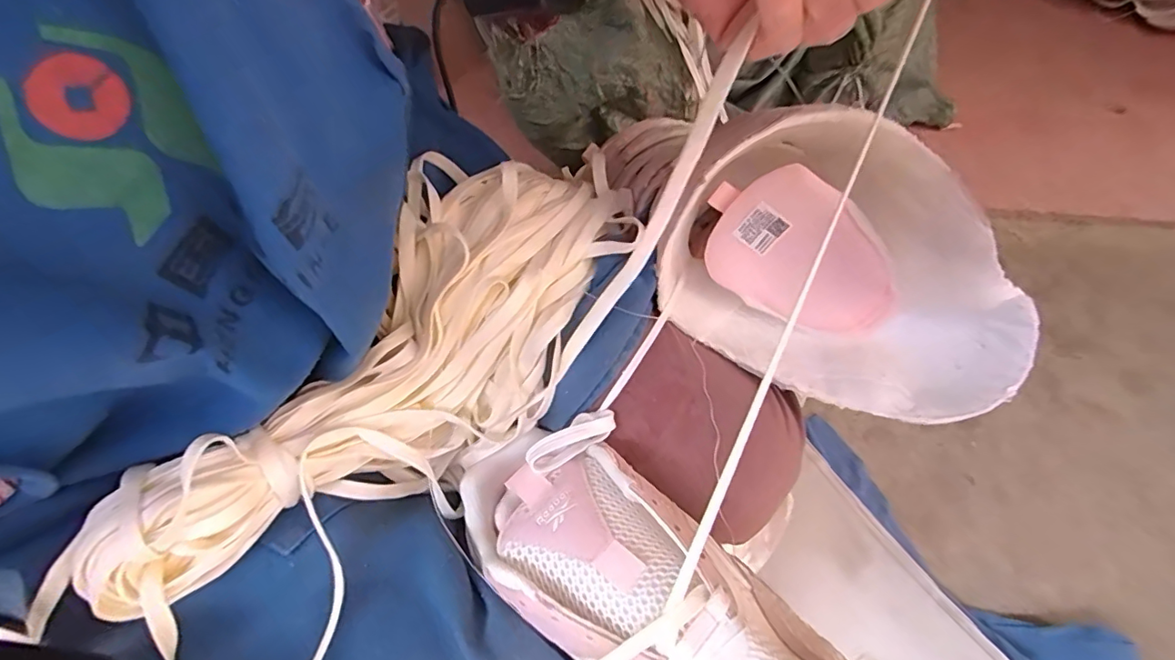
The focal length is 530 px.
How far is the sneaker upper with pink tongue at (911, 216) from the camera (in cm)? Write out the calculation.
Edges: (660, 304), (1035, 304)
True span ≈ 20.5 cm
Apparent span = 1035 - 660 = 375 px
Distance = focal length × true span / apparent span = 530 × 20.5 / 375 = 29.0 cm
